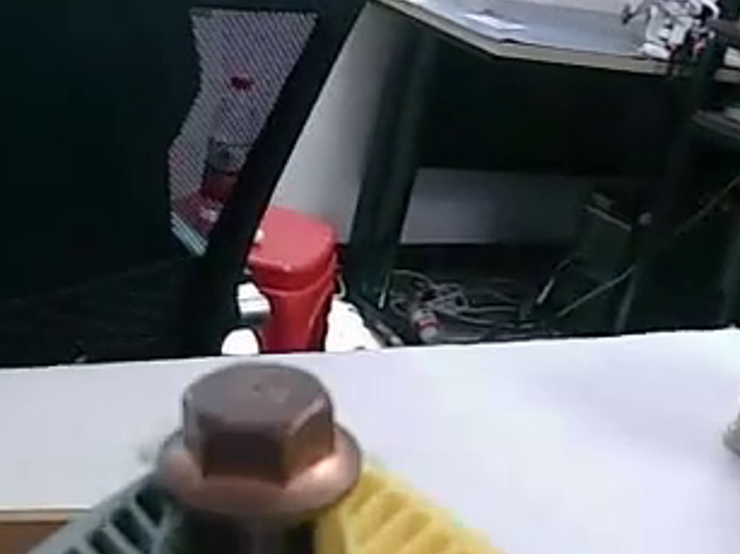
From the camera, how far is point (478, 198)?
A. 3740 millimetres B. 2560 millimetres C. 1753 millimetres D. 1200 millimetres
B
what depth is point (374, 54) at
A. 4438 millimetres B. 2347 millimetres
B
How far does the camera sit from point (138, 217)?
A. 170 millimetres B. 470 millimetres C. 282 millimetres D. 782 millimetres
D
Determine whether point (194, 63) is positioned at a distance of less than 2000 millimetres from the camera.
A. No B. Yes
B
